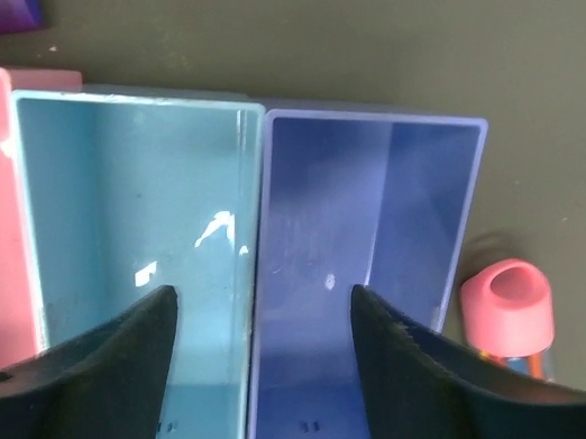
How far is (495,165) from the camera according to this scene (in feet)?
0.754

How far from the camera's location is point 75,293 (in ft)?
0.576

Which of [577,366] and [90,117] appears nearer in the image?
[90,117]

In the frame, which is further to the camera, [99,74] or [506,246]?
[506,246]

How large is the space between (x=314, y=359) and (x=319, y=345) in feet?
0.034

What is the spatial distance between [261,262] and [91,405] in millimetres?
80

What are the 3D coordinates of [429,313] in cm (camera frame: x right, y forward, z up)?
(5.5, 17.9, -3.8)

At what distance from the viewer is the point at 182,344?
23.8 centimetres

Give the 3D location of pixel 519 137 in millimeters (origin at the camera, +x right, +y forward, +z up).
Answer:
(114, 226, 41)

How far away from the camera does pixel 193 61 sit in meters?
0.194

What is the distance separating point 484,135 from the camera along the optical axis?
14.8cm

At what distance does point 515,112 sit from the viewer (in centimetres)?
22.2

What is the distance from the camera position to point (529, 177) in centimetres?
23.4

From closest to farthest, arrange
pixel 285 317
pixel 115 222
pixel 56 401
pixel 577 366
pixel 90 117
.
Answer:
pixel 56 401 < pixel 90 117 < pixel 115 222 < pixel 285 317 < pixel 577 366

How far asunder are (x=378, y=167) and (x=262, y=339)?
112 mm

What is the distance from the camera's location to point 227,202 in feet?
0.707

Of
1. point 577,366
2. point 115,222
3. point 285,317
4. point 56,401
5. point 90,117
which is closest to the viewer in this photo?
point 56,401

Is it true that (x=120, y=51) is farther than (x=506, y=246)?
No

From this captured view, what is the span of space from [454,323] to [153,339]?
19.8 centimetres

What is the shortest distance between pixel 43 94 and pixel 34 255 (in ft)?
0.168

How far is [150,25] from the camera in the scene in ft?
0.615

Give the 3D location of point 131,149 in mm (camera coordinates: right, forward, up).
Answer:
(-75, 202, 32)

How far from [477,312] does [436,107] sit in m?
0.105
